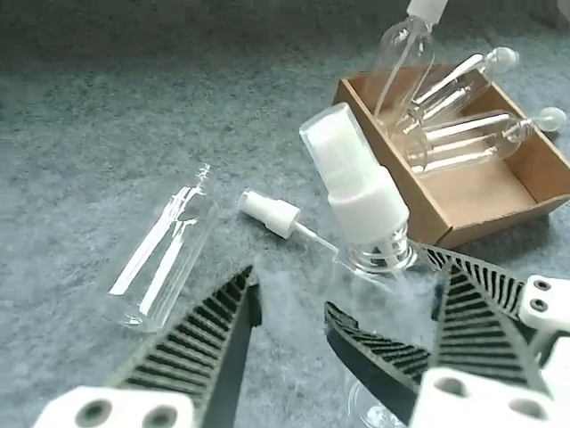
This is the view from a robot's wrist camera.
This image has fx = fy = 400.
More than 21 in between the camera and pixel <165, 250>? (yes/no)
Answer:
no
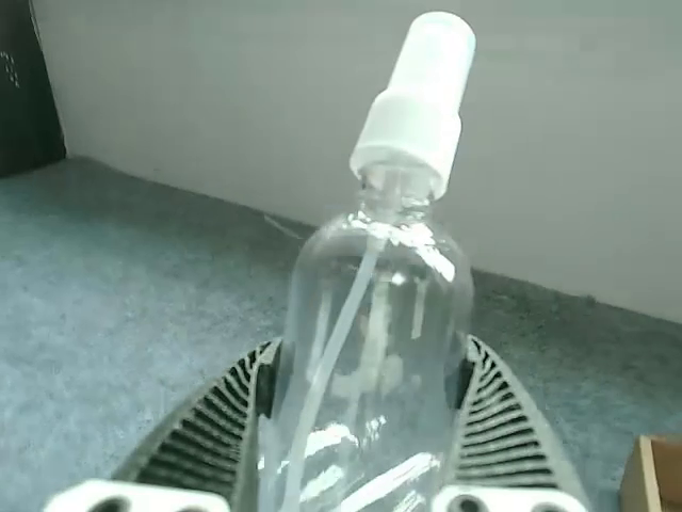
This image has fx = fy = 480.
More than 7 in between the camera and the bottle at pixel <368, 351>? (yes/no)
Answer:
no
